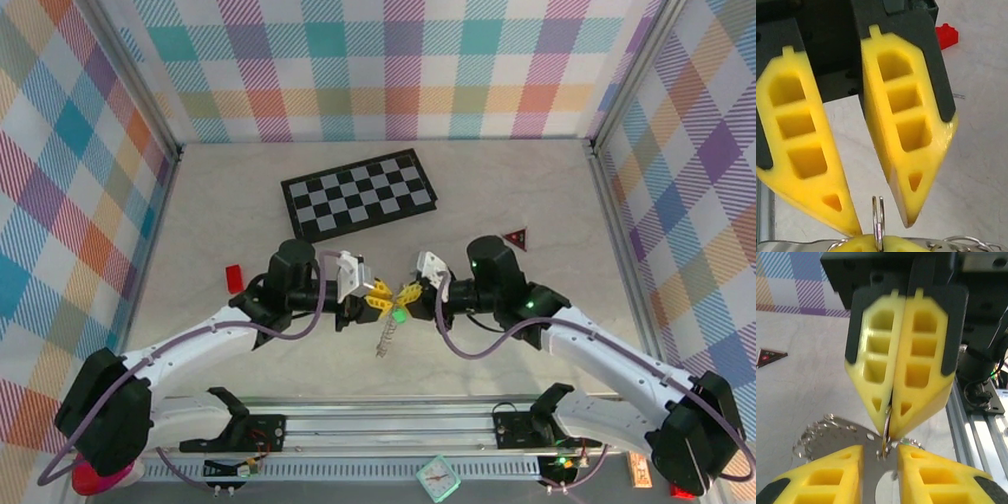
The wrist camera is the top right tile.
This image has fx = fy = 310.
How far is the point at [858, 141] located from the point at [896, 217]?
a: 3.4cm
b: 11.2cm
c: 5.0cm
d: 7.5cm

b

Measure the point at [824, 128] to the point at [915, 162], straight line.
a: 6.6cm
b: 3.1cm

b

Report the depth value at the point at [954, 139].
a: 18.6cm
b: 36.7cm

b

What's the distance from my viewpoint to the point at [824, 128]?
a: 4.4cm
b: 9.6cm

b

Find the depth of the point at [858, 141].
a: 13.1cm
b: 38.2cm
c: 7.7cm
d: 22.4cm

b

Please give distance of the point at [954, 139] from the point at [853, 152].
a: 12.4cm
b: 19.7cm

a

